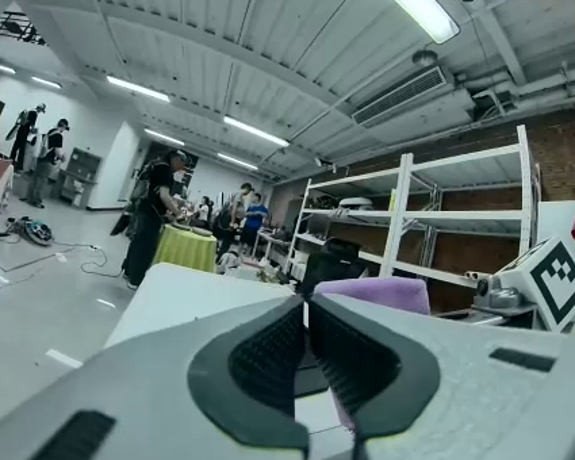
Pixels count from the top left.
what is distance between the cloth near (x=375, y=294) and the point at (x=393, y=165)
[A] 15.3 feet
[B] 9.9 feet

B

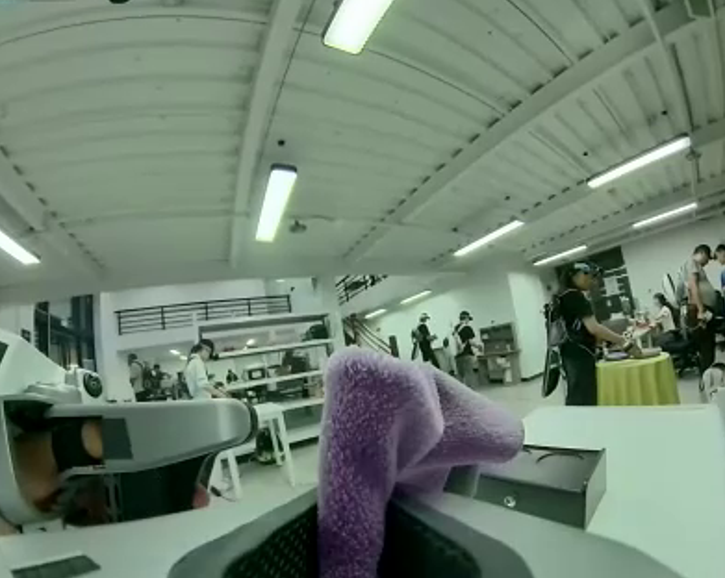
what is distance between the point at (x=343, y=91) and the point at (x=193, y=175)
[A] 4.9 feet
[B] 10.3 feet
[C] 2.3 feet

A

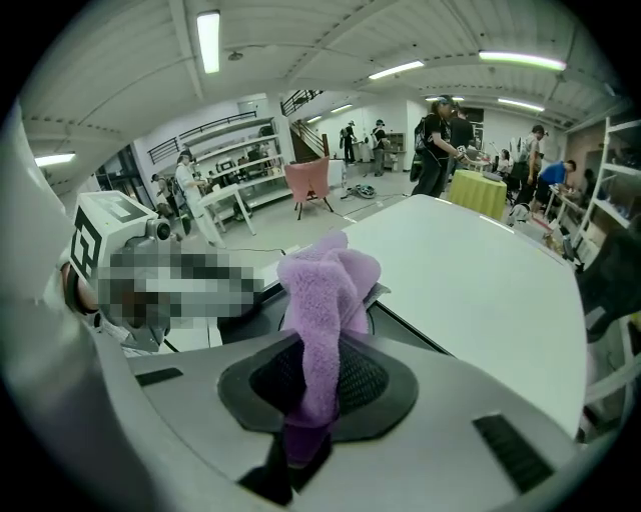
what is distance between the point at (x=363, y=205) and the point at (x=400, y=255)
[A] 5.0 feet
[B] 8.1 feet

B

